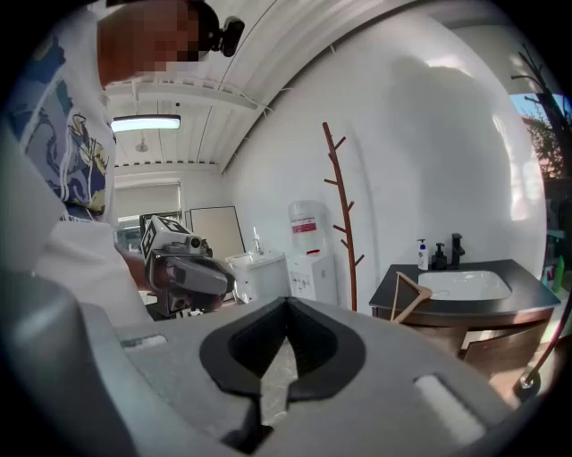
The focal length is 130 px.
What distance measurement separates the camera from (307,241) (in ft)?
3.388

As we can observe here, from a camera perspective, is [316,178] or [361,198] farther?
[316,178]

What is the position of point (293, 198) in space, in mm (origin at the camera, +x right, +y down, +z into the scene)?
(57, -325, 1382)

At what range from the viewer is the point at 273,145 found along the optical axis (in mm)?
1510

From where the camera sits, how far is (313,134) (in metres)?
1.069

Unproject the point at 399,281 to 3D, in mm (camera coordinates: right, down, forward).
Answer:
(548, 254, 529)

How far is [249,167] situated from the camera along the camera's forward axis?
6.661 feet

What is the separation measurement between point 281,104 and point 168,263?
1961mm

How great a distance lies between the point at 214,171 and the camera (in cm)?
281.5

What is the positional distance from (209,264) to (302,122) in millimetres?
1488

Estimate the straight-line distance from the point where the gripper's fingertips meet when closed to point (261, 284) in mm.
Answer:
1460

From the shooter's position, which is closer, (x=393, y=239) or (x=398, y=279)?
(x=398, y=279)

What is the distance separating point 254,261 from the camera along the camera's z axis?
154.1 cm

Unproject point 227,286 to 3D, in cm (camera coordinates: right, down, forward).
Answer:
(-7.2, 6.7, 14.7)

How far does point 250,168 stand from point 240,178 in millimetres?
430

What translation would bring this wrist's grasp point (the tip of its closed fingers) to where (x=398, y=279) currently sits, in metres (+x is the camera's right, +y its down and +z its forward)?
(0.559, 0.198, 0.441)

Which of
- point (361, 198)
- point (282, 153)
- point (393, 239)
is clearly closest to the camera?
point (393, 239)

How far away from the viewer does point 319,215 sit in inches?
42.58

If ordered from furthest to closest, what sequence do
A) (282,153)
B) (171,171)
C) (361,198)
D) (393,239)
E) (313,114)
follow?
(171,171) → (282,153) → (313,114) → (361,198) → (393,239)

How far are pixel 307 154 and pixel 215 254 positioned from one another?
2221mm

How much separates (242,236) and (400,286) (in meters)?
2.563

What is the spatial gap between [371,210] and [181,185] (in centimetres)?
332.6

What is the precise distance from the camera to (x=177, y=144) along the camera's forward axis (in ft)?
5.732

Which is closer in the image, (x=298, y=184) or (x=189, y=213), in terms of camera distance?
(x=298, y=184)

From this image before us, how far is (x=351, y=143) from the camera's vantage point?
0.834 metres

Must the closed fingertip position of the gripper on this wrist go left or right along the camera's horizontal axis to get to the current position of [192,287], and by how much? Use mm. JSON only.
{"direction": "left", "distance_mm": 113}

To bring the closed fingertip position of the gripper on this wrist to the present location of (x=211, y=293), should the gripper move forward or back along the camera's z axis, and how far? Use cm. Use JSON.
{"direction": "forward", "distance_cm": 3.7}
